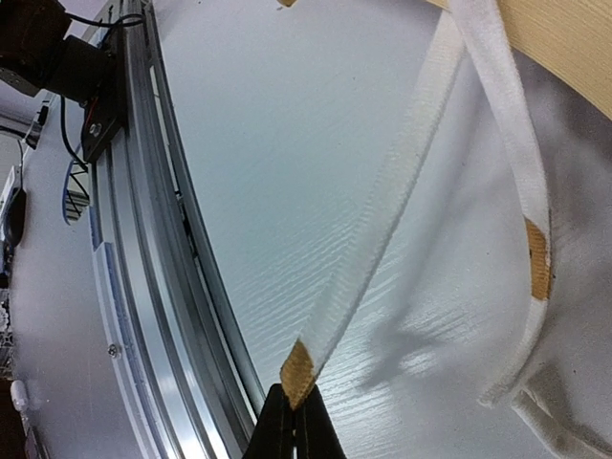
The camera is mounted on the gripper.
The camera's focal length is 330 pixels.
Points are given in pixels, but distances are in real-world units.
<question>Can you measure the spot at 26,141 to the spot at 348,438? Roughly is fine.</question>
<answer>648 mm</answer>
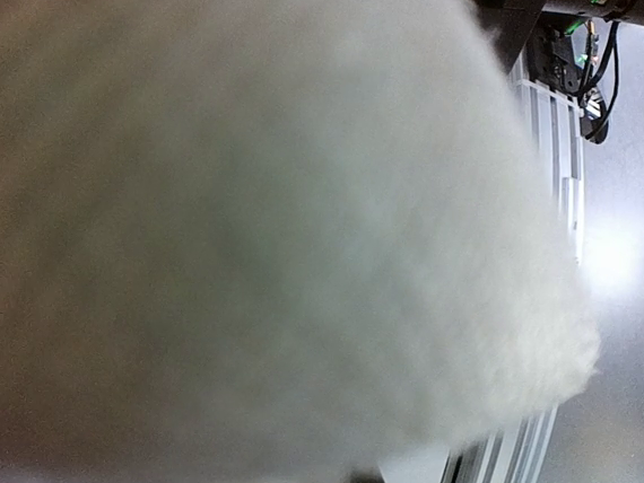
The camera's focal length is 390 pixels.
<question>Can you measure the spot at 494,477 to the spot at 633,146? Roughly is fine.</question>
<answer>424 mm</answer>
